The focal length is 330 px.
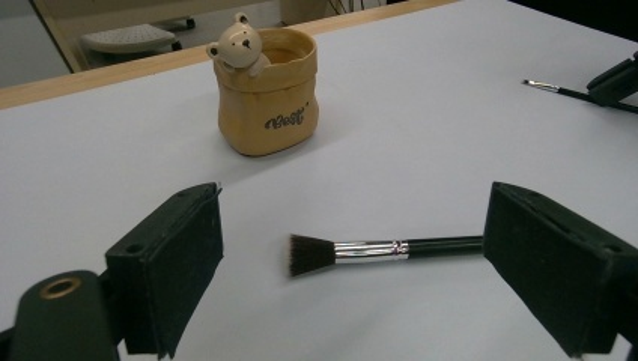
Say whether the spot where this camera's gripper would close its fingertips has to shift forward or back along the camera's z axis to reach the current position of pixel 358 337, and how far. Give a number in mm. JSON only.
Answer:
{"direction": "forward", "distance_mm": 60}

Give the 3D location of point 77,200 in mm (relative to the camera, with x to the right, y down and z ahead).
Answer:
(-176, 15, 235)

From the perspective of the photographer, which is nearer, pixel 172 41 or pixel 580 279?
pixel 580 279

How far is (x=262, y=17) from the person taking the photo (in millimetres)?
2146

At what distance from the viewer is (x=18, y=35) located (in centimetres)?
103.3

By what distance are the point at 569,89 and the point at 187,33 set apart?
6.656 ft

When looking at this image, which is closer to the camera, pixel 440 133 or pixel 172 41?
pixel 440 133

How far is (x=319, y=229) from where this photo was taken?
0.728 ft

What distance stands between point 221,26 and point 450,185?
2.111 metres

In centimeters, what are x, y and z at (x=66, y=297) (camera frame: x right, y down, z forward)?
(-4.4, 2.0, 5.7)

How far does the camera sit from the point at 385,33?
46.0cm

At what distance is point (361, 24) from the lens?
0.483 m

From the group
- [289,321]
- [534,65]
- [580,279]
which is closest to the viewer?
[580,279]

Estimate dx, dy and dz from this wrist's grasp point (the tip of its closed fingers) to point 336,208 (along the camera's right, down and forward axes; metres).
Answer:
(0.002, 0.012, 0.122)

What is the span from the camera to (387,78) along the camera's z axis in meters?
0.371

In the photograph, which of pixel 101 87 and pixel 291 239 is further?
pixel 101 87

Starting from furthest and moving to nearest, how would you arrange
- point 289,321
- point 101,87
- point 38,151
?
point 101,87 > point 38,151 > point 289,321

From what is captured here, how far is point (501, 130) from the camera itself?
30.6cm

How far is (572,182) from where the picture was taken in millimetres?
260

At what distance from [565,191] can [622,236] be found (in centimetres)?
4.5

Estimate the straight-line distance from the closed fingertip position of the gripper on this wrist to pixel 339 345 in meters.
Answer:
0.097

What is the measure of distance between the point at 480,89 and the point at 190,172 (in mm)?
312

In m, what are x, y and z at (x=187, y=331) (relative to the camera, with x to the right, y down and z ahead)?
(-0.071, 0.081, 0.173)

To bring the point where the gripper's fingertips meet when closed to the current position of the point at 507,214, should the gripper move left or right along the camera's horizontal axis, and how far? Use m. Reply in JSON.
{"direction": "right", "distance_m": 0.040}

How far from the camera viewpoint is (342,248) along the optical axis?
200 millimetres

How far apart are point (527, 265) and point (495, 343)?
0.123 m

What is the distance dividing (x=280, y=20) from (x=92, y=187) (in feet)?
7.029
